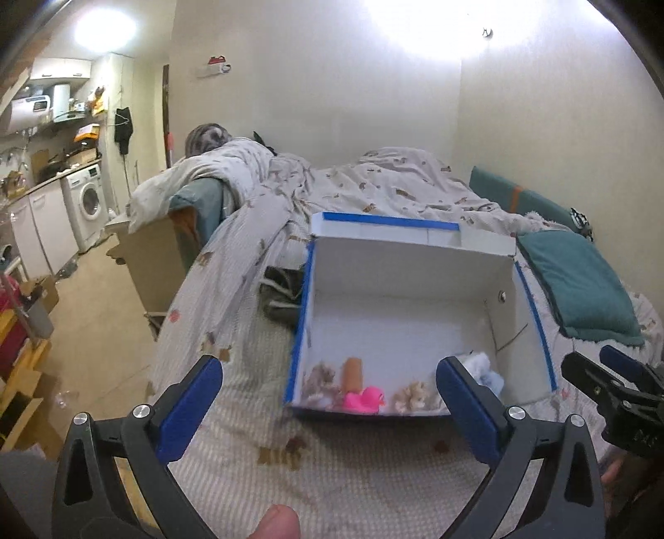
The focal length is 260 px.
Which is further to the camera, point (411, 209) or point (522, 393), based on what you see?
point (411, 209)

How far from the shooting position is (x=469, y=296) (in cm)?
42.0

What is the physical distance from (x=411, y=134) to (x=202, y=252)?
167.1 cm

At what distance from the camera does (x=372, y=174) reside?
119.2 cm

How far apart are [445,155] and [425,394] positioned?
190.7cm

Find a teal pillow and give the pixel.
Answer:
(581, 281)

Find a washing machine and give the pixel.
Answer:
(84, 203)

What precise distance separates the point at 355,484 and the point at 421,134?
196.7cm

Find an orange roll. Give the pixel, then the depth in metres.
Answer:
(352, 372), 0.343 metres

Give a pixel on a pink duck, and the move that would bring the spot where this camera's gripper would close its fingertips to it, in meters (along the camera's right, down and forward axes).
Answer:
(364, 399), offset (0.044, 0.112, 0.163)

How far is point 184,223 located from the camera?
480mm

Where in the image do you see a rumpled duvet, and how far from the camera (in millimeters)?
(373, 186), 1141 millimeters

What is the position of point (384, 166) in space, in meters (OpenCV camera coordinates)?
(0.296, -0.626, 1.257)

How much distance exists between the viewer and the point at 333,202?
1004mm

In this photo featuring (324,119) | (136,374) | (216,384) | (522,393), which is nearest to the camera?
(216,384)

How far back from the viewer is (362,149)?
157.0 centimetres

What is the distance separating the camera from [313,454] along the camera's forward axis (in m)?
0.256

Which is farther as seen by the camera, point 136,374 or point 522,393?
point 136,374

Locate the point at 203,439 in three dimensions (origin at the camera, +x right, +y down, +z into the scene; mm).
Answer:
(-162, 202, 253)

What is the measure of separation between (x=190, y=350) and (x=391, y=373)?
0.312 m

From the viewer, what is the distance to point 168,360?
336 millimetres

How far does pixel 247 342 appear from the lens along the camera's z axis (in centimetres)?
40.0

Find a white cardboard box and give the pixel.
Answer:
(408, 249)
